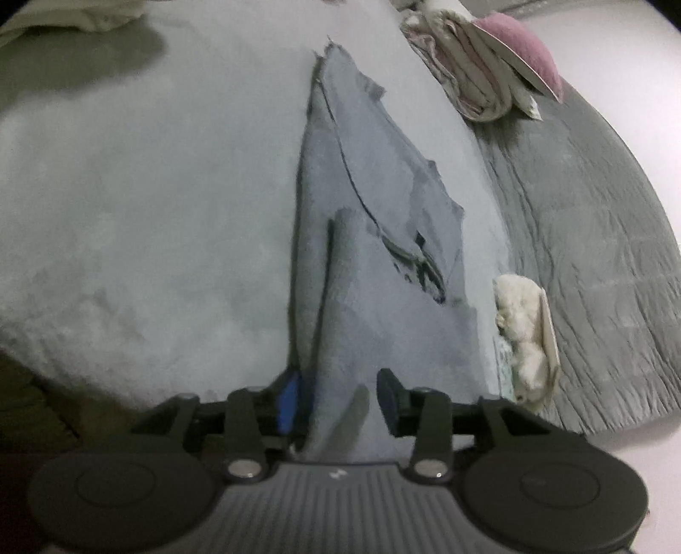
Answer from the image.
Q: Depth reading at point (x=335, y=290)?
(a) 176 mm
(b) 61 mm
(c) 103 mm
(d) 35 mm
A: (a) 176 mm
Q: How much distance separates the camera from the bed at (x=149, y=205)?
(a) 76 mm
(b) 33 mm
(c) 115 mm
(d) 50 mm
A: (c) 115 mm
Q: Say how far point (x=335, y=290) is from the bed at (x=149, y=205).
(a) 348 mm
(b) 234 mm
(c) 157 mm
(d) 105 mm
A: (d) 105 mm
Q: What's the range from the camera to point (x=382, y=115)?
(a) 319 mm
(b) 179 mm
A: (a) 319 mm
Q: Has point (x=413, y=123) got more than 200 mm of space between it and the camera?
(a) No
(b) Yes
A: (b) Yes
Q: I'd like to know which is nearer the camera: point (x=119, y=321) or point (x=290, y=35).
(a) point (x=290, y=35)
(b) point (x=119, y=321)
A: (b) point (x=119, y=321)
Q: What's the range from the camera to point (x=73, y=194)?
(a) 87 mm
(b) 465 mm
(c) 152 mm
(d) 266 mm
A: (a) 87 mm
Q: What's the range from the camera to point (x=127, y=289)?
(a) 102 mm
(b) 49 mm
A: (a) 102 mm
